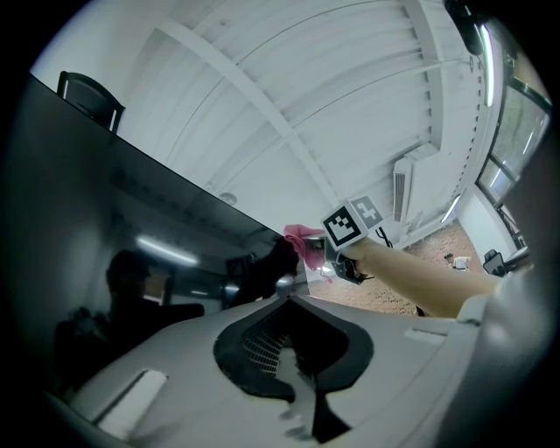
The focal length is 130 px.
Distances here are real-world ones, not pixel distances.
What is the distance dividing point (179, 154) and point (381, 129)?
7.307 feet

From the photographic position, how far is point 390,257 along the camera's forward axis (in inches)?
6.75

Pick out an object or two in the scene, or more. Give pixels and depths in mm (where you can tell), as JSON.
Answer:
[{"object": "dark glass", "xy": [106, 228]}, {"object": "cloth", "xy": [299, 232], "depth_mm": 332}]

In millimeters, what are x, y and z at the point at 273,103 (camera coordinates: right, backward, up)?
(-82, -894, 1041)

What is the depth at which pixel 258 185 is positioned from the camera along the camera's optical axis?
161.5 centimetres

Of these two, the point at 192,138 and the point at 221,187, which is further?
the point at 221,187

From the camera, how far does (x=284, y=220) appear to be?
2281 millimetres

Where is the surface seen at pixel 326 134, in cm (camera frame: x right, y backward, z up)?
(44.2, -115.2, 92.4)

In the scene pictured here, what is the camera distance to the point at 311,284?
15.627 feet

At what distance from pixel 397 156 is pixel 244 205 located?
225.4 cm

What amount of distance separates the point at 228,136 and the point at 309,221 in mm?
1803

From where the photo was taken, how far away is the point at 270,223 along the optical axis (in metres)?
2.293

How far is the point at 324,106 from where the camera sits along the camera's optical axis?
0.928m

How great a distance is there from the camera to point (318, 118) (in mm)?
1023

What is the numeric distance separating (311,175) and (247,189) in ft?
2.735

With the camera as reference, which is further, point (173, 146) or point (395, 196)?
point (395, 196)

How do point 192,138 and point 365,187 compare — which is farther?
point 365,187

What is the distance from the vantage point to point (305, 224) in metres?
2.425
